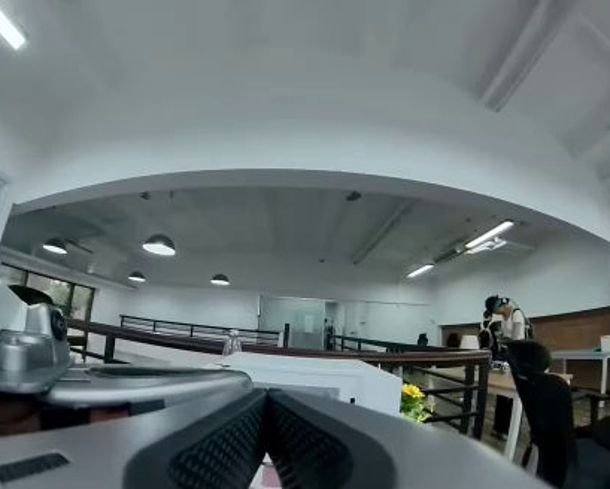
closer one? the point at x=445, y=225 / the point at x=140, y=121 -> The point at x=140, y=121.
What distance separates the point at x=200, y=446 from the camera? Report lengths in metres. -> 0.05 m.
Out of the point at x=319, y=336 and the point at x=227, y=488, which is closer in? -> The point at x=227, y=488.
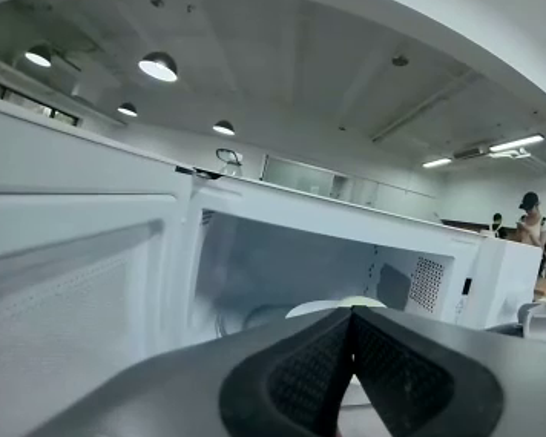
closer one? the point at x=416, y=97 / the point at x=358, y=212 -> The point at x=358, y=212.
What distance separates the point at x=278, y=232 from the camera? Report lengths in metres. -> 0.48 m.
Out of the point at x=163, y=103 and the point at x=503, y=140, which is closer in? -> The point at x=503, y=140.
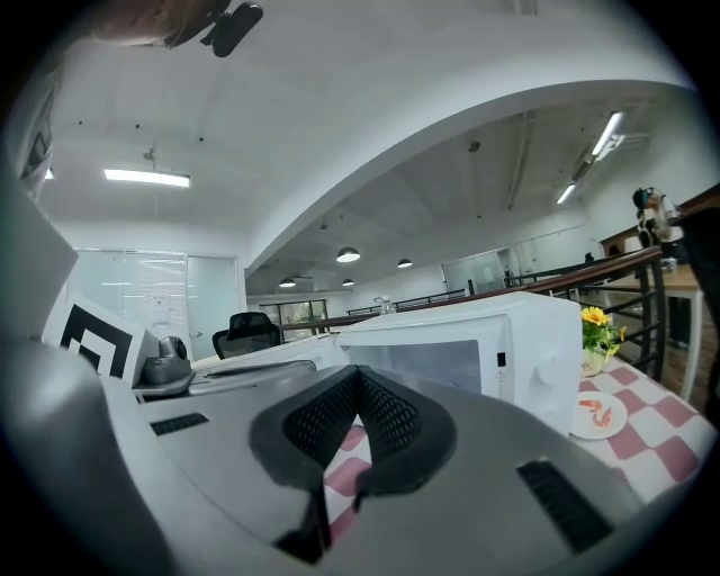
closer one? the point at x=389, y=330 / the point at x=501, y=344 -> The point at x=501, y=344.
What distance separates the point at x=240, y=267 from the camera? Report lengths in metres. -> 2.72 m.
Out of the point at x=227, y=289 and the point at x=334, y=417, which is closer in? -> The point at x=334, y=417.
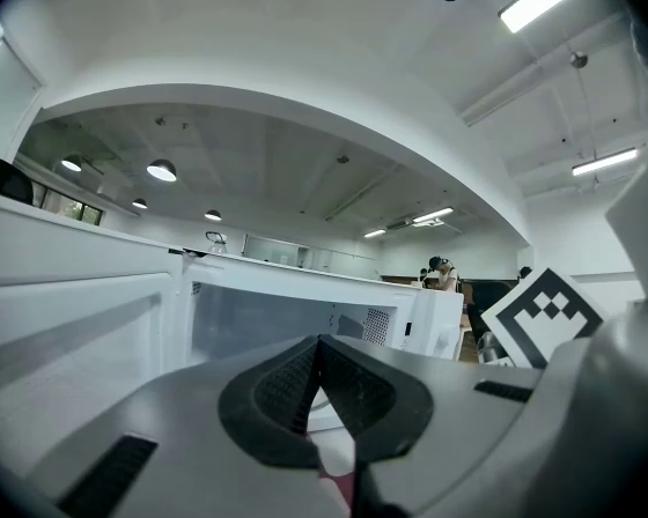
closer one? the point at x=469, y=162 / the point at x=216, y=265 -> The point at x=216, y=265.
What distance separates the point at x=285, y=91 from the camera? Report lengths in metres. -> 0.91 m.
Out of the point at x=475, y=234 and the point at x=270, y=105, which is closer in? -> The point at x=270, y=105.
